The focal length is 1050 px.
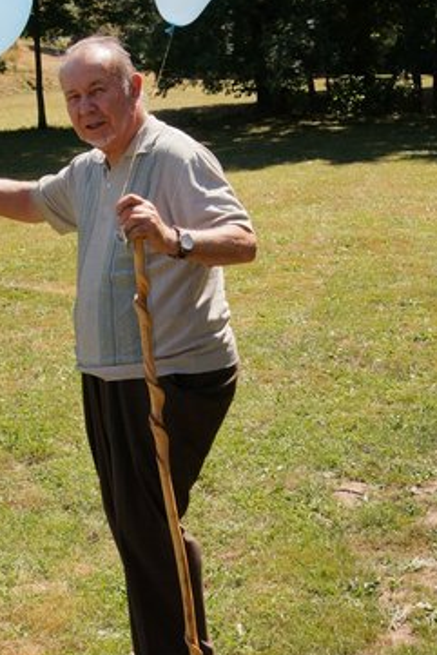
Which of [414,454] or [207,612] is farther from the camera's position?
[414,454]

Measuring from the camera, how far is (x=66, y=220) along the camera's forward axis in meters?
3.42

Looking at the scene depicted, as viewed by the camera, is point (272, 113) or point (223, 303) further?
point (272, 113)

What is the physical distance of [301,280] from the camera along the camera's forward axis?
9473 mm

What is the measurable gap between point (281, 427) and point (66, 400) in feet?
4.63

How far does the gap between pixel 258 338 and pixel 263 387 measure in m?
1.13

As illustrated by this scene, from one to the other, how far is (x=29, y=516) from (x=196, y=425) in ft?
6.47

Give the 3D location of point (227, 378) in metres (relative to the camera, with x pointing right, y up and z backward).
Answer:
(0.03, -0.15, -3.15)

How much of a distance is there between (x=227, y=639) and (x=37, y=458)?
2.12 metres

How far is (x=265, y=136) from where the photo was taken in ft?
76.7

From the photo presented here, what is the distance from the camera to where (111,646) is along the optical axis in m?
3.70

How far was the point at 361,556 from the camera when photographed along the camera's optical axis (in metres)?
4.37

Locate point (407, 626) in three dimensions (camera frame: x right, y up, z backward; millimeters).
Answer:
(687, -1090, -3817)

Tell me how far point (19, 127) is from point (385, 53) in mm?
9741

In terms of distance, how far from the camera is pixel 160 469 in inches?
115

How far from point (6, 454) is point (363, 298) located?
12.8ft

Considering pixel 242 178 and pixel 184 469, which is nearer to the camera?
pixel 184 469

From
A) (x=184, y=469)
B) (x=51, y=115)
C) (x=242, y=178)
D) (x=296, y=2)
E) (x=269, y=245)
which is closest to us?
(x=184, y=469)

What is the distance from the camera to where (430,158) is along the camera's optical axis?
705 inches

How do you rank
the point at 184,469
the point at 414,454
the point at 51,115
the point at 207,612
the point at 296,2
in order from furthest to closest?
the point at 51,115 → the point at 296,2 → the point at 414,454 → the point at 207,612 → the point at 184,469

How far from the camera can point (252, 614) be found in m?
3.90

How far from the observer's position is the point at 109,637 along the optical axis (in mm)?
3764

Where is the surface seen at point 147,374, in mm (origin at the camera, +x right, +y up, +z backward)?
(-191, -127, -2827)
